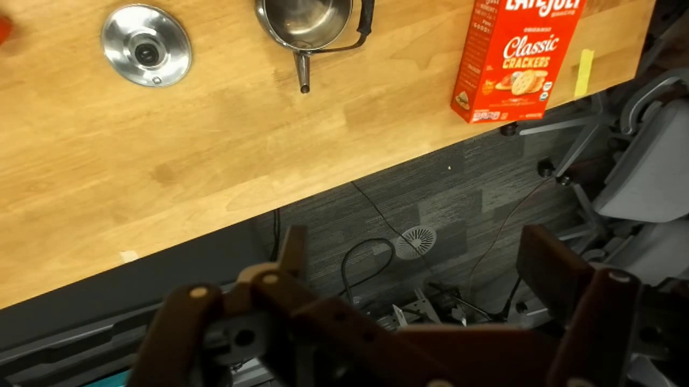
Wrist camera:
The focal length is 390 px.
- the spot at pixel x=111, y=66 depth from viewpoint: 47.5 cm.
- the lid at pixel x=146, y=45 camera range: 44.8 cm.
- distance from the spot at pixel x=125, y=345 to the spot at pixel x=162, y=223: 73.7 cm.
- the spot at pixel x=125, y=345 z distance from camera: 114.1 cm.
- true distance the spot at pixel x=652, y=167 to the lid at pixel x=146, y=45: 141.1 cm.
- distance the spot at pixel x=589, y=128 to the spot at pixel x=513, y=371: 184.9 cm.
